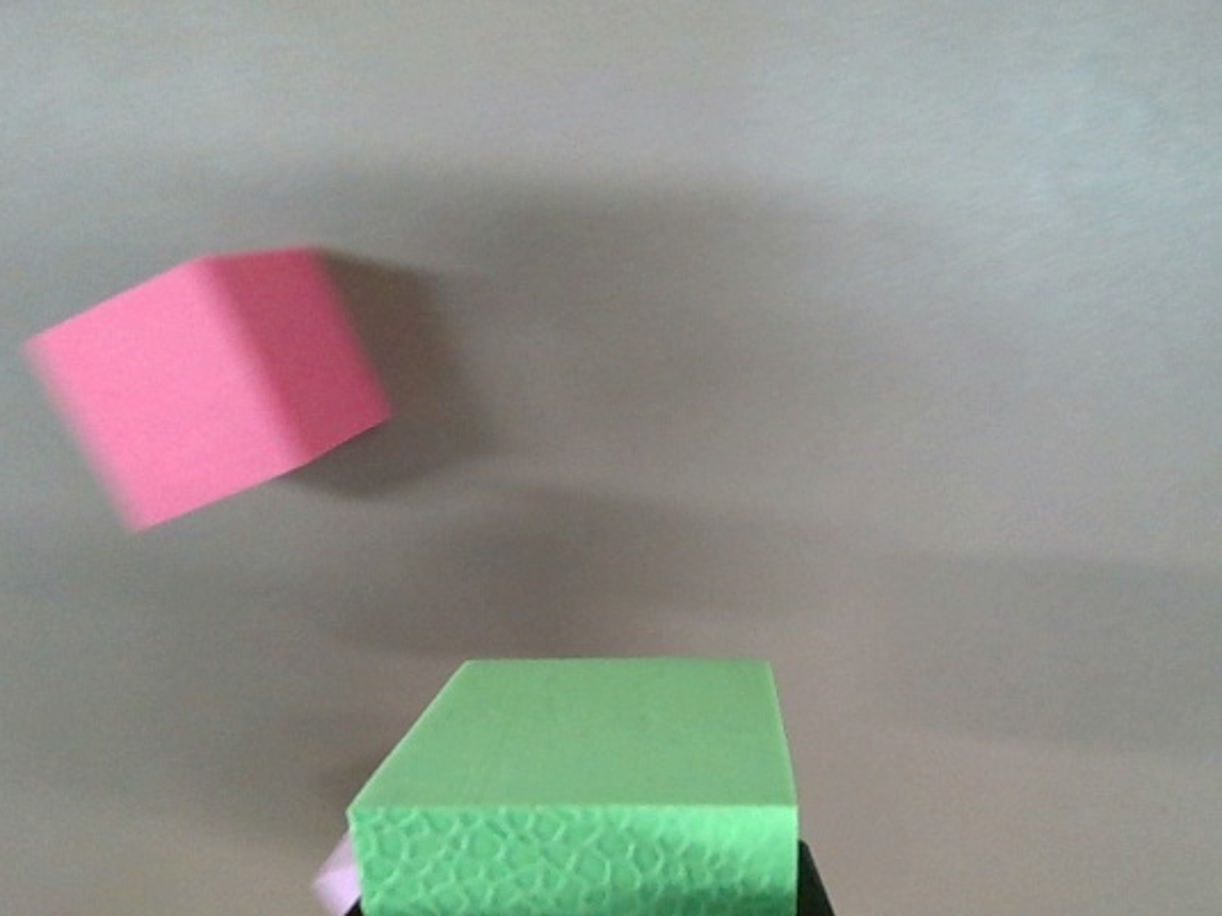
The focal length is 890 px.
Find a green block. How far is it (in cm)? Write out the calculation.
Location: (576, 832)
Edge pixels: (362, 878), (793, 878)
Size in pixels = 793 − 362 = 431 px
Real size ≈ 6.0 cm
Distance from the camera = focal length × real size / size in pixels = 890 × 6.0 / 431 = 12.4 cm
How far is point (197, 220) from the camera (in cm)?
28.6
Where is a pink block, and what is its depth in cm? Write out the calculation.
Location: (206, 382)
Edge pixels: (81, 444), (343, 313)
Size in pixels = √((343 − 81)² + (444 − 313)²) = 293 px
Real size ≈ 8.7 cm
Distance from the camera = focal length × real size / size in pixels = 890 × 8.7 / 293 = 26.4 cm
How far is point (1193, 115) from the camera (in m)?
0.237
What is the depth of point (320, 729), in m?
0.353
